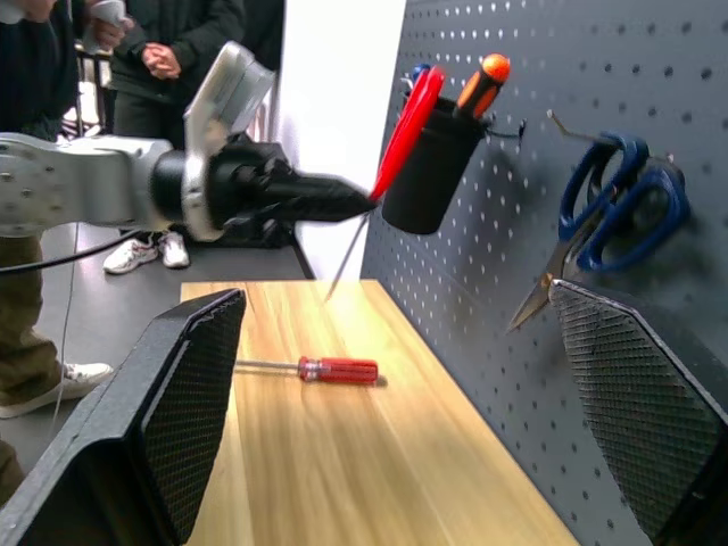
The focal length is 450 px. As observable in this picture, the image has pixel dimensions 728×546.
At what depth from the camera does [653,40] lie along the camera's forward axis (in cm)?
27.8

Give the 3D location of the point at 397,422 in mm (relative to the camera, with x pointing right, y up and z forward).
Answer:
(39, -150, 436)

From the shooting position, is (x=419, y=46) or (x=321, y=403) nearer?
(x=321, y=403)

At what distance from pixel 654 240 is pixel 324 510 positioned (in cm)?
28.9

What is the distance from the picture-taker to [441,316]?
0.548 m

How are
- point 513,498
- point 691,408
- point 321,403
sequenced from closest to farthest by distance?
point 691,408 < point 513,498 < point 321,403

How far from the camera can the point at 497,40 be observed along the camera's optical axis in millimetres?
418

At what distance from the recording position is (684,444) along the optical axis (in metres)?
0.065

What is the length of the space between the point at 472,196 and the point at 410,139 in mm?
204

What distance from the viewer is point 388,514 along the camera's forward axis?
0.342 meters

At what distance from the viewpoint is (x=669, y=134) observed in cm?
26.9

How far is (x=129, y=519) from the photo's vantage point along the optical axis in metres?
0.061

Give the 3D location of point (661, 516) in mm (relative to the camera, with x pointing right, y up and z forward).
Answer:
(48, -39, 70)

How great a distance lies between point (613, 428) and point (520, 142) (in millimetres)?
354

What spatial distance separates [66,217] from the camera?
0.300 meters

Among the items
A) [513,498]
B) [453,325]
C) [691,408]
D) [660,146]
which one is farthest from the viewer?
[453,325]

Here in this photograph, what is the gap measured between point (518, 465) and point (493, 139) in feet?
1.015

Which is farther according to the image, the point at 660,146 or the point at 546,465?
the point at 546,465

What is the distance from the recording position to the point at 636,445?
76 mm

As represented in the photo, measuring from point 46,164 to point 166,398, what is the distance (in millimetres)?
288

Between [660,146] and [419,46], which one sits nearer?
[660,146]

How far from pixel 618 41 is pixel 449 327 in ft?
1.070

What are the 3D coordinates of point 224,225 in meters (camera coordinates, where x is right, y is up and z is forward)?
(-0.088, 0.029, 0.296)
